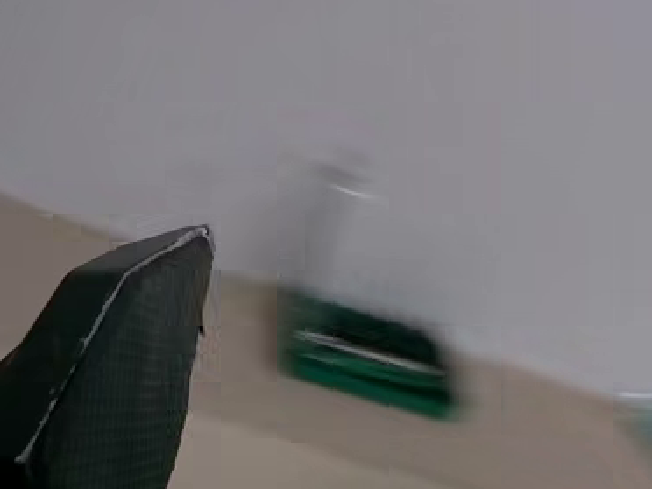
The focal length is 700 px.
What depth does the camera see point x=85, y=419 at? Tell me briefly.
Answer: The camera is separated from point x=85, y=419 by 66 mm.
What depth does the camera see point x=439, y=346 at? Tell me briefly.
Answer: The camera is separated from point x=439, y=346 by 634 mm.
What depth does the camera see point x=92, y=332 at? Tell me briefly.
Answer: The camera is separated from point x=92, y=332 by 68 mm.
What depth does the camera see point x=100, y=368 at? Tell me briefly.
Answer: The camera is separated from point x=100, y=368 by 69 mm.
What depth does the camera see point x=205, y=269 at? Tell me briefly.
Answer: The camera is separated from point x=205, y=269 by 103 mm.
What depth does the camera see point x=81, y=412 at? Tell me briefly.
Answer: The camera is separated from point x=81, y=412 by 66 mm.
